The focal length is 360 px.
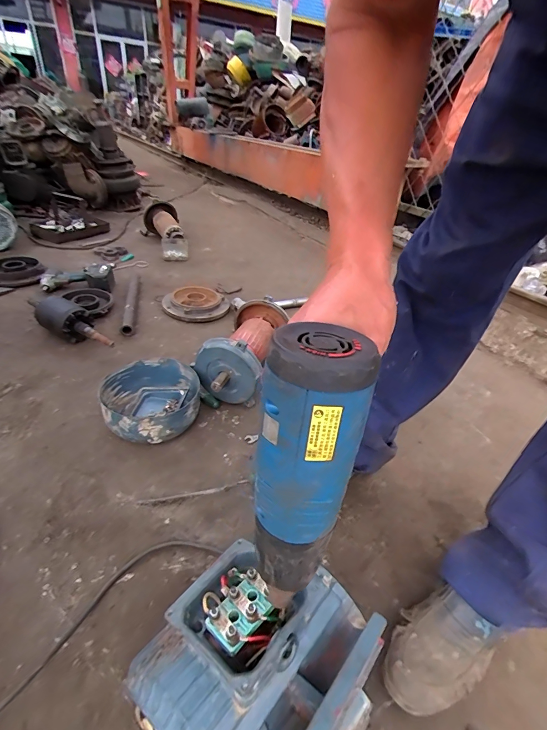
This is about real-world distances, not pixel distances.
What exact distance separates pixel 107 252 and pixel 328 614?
1659 mm

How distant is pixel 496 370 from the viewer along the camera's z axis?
120.1 cm

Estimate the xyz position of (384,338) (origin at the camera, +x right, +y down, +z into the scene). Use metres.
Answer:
(0.087, -0.021, 0.283)

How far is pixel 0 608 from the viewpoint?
0.535 metres

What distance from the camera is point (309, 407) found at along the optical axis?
0.210 meters

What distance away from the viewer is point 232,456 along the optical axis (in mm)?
809

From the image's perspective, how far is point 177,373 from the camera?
939mm

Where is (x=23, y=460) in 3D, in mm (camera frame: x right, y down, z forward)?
(-515, 197, 740)

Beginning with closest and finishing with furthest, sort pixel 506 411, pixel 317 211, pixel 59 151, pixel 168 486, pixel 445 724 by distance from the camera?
pixel 445 724
pixel 168 486
pixel 506 411
pixel 59 151
pixel 317 211

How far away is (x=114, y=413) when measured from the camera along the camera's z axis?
29.68 inches

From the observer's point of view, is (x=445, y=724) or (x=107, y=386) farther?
(x=107, y=386)

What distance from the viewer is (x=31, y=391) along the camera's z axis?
0.925 meters

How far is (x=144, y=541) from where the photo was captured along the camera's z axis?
2.088 ft

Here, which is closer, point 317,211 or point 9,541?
point 9,541

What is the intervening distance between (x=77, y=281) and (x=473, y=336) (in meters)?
1.368

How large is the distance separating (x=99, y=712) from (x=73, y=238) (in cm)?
185.1

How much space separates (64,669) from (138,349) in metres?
0.787

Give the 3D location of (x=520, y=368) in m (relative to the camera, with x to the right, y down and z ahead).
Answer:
(0.805, 0.012, 1.174)

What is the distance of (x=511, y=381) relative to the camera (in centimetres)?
115.8

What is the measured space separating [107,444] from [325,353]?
0.731 m

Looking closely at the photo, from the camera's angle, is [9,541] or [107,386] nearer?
[9,541]

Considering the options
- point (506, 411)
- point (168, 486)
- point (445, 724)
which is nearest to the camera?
point (445, 724)

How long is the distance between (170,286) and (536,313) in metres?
1.385
